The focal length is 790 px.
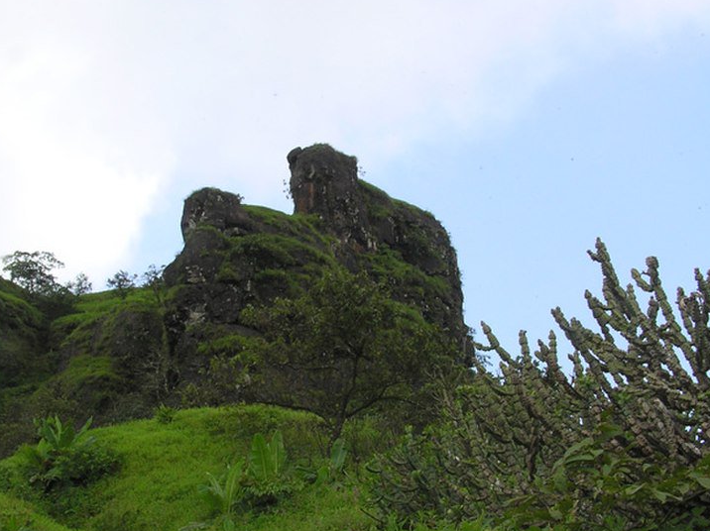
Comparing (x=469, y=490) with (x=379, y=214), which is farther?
(x=379, y=214)

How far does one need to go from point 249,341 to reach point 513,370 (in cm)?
1225

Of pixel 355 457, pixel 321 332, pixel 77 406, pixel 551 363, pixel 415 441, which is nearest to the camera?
pixel 551 363

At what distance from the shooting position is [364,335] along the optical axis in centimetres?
1487

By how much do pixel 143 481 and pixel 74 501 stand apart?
1.20 m

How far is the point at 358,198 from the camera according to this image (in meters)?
57.1

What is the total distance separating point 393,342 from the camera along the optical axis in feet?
48.6

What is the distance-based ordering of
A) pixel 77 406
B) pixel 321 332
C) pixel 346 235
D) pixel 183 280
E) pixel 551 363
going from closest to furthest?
1. pixel 551 363
2. pixel 321 332
3. pixel 77 406
4. pixel 183 280
5. pixel 346 235

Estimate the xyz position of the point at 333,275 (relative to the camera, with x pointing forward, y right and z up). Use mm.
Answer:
(15318, -415, -204)

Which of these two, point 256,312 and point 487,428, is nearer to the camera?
point 487,428

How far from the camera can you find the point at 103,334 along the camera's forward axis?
41591mm

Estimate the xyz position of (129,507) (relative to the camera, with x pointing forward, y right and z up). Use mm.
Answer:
(12041, -3488, -3748)

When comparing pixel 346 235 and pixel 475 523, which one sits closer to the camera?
pixel 475 523

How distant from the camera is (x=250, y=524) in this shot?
9979mm

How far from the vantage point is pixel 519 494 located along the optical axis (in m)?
4.57

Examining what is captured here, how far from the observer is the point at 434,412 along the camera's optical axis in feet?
45.6

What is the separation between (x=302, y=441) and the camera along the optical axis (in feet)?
47.2

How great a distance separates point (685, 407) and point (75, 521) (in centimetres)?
1073

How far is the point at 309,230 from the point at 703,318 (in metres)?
46.7

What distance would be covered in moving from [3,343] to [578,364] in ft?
162

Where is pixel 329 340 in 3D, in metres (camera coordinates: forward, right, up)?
(14.96, -0.48, -1.42)

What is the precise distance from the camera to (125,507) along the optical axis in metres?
12.1

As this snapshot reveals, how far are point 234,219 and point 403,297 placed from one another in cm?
1337
